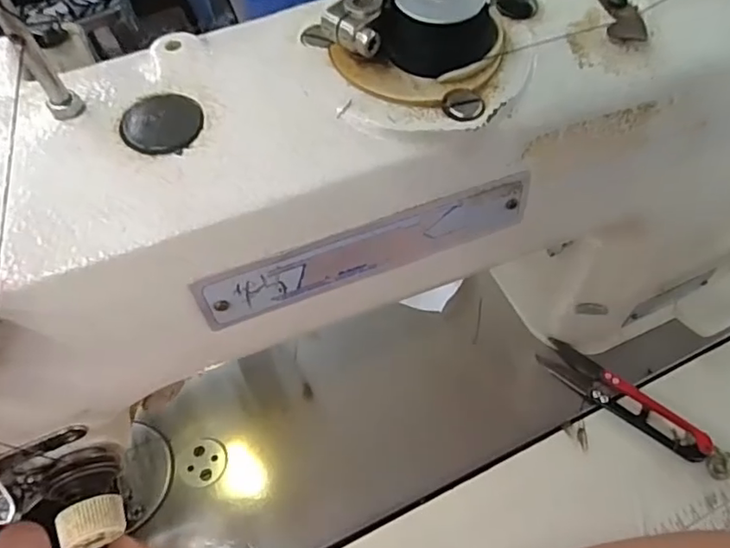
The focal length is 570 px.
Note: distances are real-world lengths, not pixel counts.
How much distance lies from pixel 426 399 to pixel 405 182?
1.048 ft

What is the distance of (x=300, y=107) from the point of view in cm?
15.9

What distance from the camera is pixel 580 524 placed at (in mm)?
297

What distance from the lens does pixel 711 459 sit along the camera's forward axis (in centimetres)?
30.8

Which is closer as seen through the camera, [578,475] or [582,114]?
[582,114]

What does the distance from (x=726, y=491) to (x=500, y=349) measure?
0.563 feet

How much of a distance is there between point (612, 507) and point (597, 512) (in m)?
0.010

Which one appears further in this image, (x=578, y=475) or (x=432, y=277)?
(x=578, y=475)

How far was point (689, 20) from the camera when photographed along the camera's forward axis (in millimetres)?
175

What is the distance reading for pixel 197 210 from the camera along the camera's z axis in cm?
14.8

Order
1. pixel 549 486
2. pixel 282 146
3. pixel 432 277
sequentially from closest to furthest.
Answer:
pixel 282 146 < pixel 432 277 < pixel 549 486

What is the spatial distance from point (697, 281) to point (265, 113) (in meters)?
0.279

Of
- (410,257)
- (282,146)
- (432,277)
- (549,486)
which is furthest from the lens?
(549,486)

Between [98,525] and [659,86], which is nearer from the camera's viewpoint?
[659,86]

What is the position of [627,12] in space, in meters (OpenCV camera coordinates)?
(0.083, -0.082, 0.174)

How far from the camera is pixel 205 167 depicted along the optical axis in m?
0.152

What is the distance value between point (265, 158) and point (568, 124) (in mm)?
90

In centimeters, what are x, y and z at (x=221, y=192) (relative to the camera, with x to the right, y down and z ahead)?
(-3.7, -2.1, 15.0)

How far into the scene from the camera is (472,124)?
0.504ft

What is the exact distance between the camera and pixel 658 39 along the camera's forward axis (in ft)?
0.563

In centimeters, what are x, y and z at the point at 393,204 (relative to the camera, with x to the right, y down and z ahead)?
(0.8, -2.0, 16.5)

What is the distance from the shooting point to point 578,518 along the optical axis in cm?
29.9

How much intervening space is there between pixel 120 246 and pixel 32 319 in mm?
29
